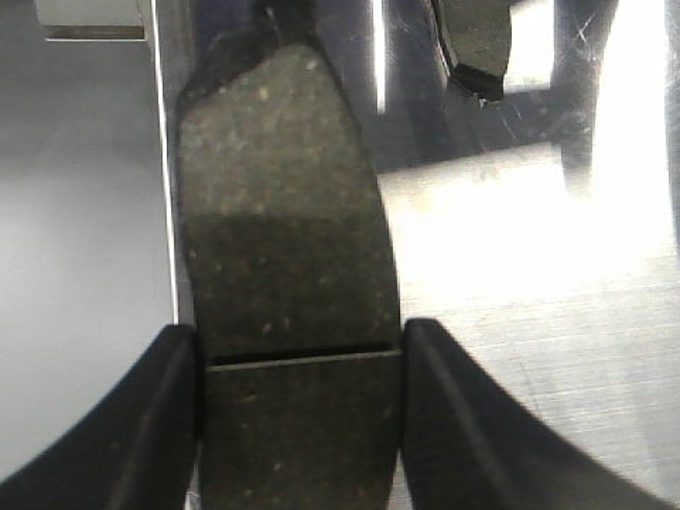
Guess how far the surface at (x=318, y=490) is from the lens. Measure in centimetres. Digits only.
11.6
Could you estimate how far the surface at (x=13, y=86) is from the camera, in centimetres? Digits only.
116.6
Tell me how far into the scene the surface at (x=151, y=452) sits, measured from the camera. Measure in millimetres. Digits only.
85
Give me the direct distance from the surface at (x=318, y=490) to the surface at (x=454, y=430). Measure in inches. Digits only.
1.3
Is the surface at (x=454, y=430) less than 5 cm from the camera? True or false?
False.
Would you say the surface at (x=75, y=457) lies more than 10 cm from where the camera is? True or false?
False.
